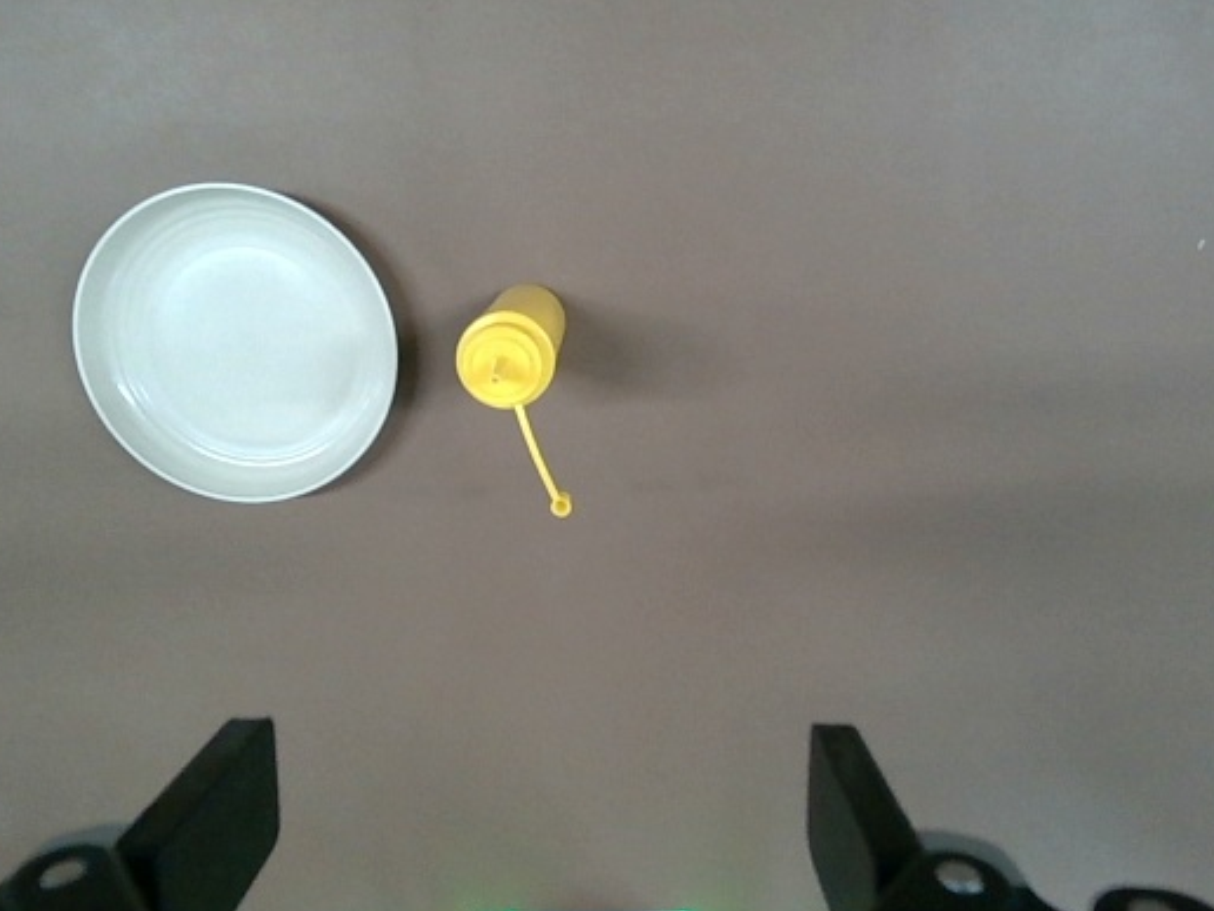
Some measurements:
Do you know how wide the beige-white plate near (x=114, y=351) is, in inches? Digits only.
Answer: 7.9
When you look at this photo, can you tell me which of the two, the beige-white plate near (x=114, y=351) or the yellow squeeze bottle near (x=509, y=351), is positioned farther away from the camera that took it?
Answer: beige-white plate
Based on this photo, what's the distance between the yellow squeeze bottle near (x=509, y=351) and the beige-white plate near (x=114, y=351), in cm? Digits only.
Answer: 30.0
